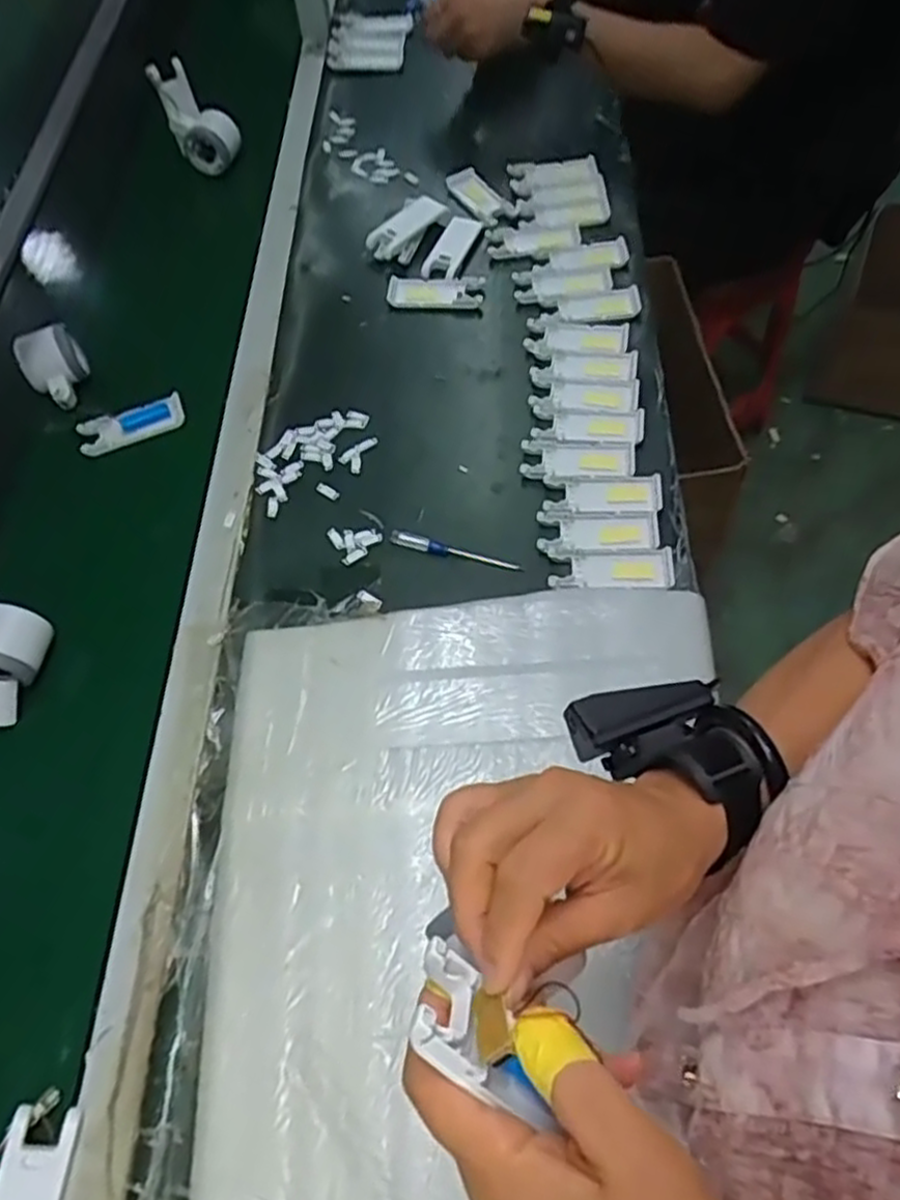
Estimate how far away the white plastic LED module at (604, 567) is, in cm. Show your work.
Opposite edges: (549, 577), (675, 578)
Actual span ≈ 11.0 cm
Span in the image = √((675 - 549)² + (578 - 577)²) = 126 px
Focal length ≈ 760 px
Distance from the camera = focal length × actual span / span in the image = 760 × 11.0 / 126 = 66.3 cm
